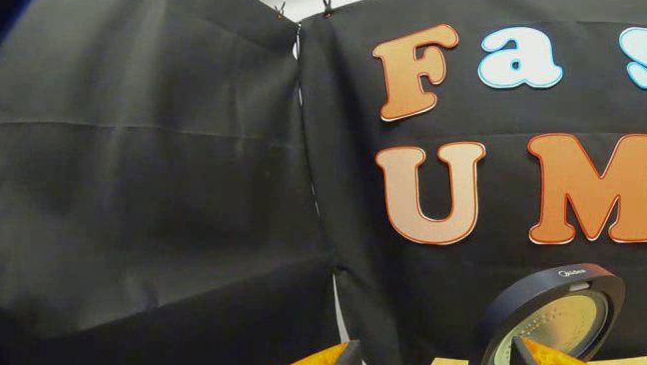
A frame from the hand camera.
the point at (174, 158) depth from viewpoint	670 mm.
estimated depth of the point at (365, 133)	967 mm.
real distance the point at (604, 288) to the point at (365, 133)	811 mm.
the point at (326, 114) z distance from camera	1042 mm.
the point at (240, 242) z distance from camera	774 mm.
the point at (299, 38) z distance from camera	1126 mm.
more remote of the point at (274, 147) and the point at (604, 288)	The point at (274, 147).
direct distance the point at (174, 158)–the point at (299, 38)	747 mm.
